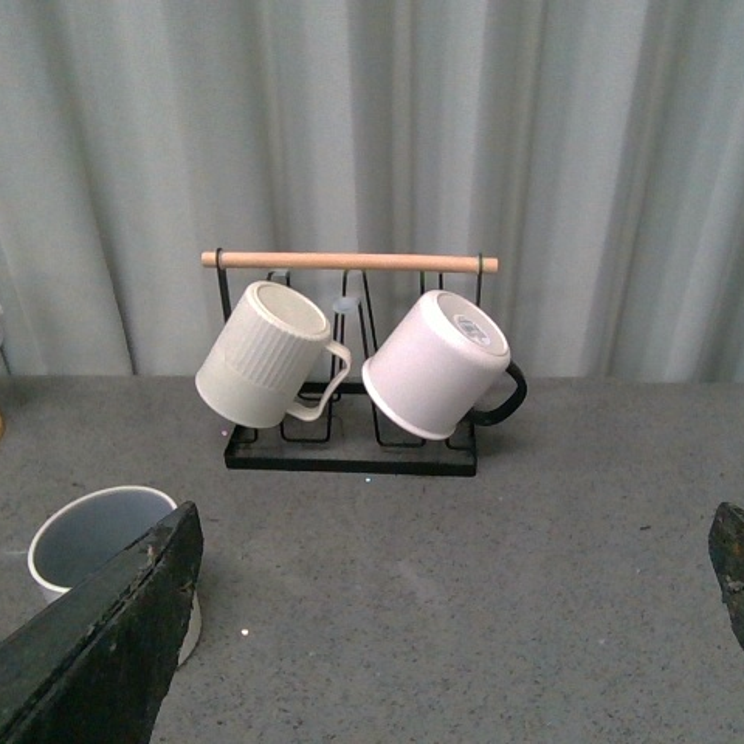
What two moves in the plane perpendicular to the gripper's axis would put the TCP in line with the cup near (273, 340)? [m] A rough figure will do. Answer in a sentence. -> You'd move 0.10 meters left and 0.14 meters down.
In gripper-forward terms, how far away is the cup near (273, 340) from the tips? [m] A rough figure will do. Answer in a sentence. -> That'd be 0.34 meters.
